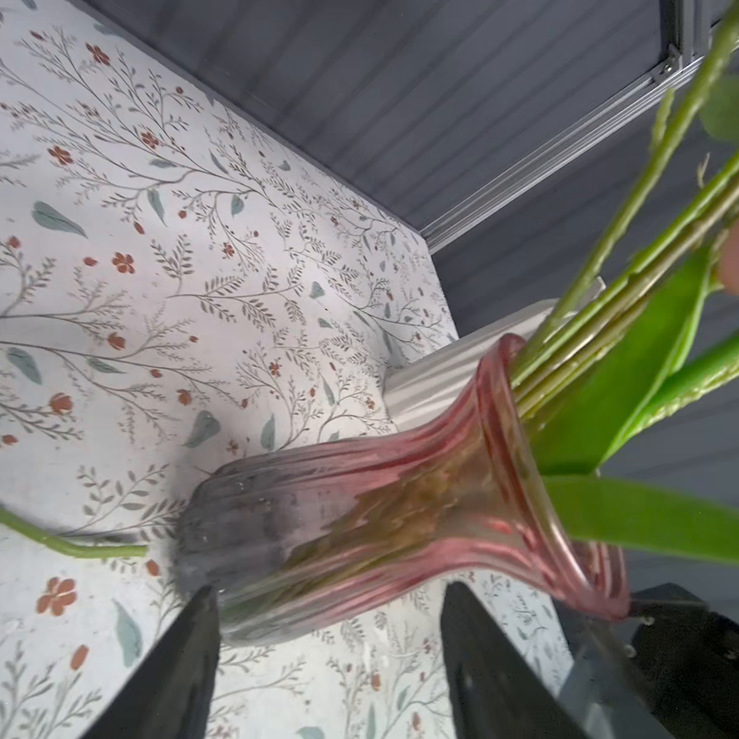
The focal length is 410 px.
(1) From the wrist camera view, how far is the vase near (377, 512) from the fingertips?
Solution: 0.084 meters
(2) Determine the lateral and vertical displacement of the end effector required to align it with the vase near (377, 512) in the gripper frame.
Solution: 0.022 meters right, 0.041 meters down
